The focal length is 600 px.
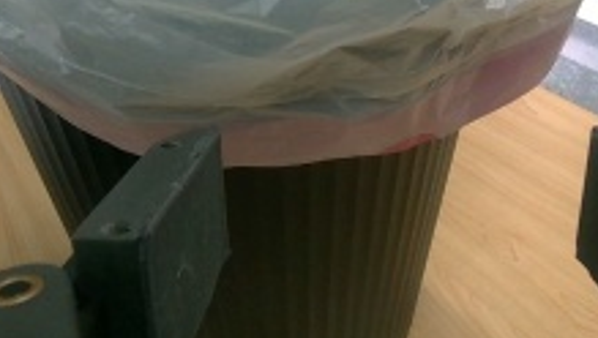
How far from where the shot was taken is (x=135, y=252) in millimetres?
70

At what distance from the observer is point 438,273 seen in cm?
41.8

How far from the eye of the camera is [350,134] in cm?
19.3

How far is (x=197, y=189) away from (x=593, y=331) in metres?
0.364

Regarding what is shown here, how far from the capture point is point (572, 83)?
5.571ft

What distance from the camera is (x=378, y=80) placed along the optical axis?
17.4 centimetres

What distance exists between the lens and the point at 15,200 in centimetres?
49.8

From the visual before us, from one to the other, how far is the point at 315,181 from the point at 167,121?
6.4 cm

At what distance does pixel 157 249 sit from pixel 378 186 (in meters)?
0.166

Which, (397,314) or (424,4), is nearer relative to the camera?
(424,4)

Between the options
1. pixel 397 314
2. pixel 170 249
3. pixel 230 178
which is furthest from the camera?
pixel 397 314

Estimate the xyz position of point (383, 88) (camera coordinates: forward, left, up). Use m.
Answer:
(0.178, -0.026, 0.025)

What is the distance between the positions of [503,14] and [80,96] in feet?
0.404

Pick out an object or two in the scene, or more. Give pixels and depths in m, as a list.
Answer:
- dark ribbed waste bin (320, 268): 0.253 m

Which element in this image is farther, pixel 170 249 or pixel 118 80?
pixel 118 80

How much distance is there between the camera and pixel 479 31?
18.6cm

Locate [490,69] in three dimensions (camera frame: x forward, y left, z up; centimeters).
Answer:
(20.8, -6.9, 3.6)

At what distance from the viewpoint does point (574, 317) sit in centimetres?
38.3
